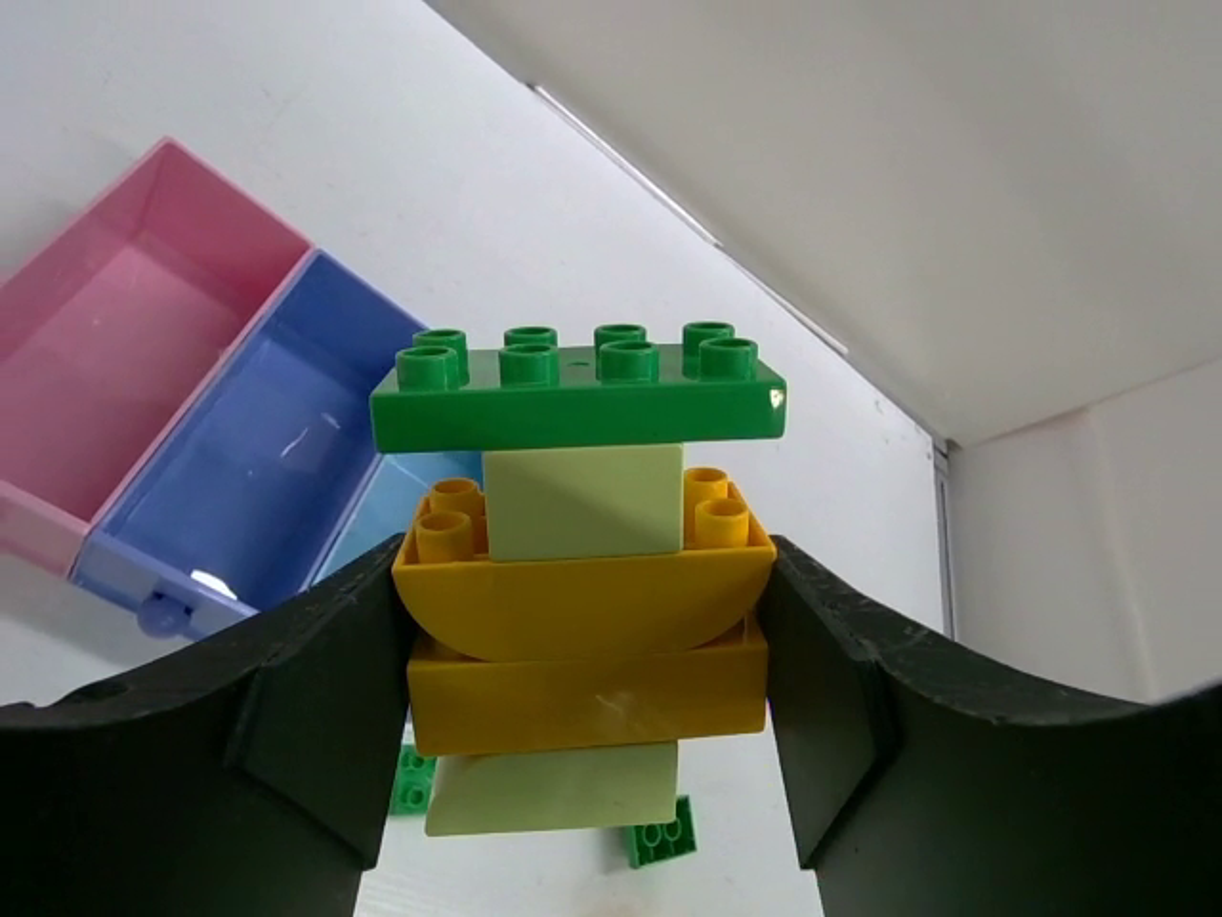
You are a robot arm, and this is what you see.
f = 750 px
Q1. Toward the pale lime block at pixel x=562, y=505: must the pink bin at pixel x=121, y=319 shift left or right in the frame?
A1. Right

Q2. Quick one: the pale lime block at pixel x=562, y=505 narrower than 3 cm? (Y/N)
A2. Y

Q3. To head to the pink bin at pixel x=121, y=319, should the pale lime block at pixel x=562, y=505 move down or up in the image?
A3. Up

